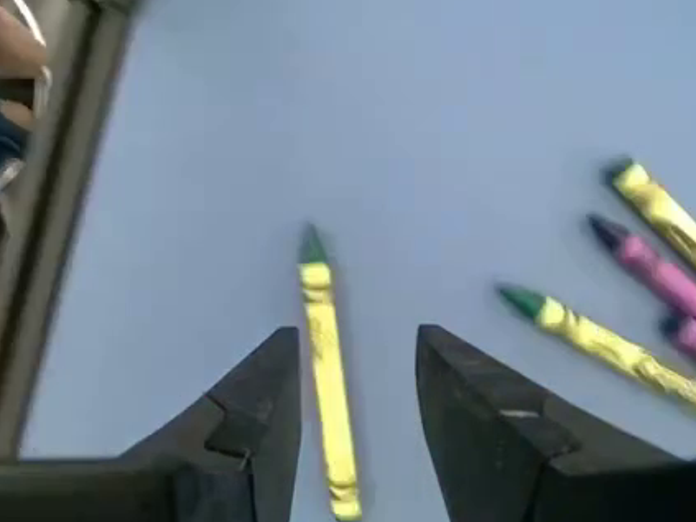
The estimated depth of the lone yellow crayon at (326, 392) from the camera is 160 millimeters.
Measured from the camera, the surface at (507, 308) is 170 millimeters away.
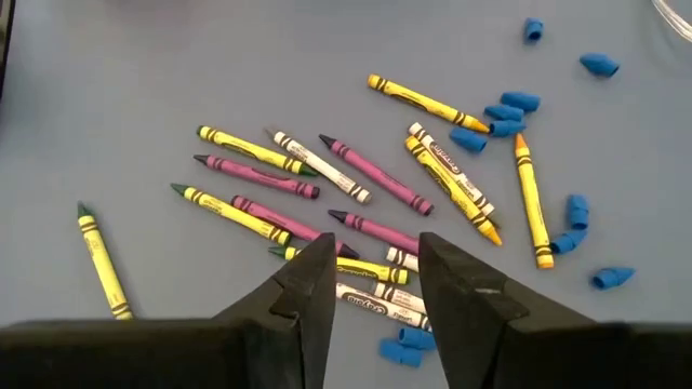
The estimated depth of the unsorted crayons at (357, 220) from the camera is 227 millimeters.
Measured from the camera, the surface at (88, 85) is 272 millimeters away.
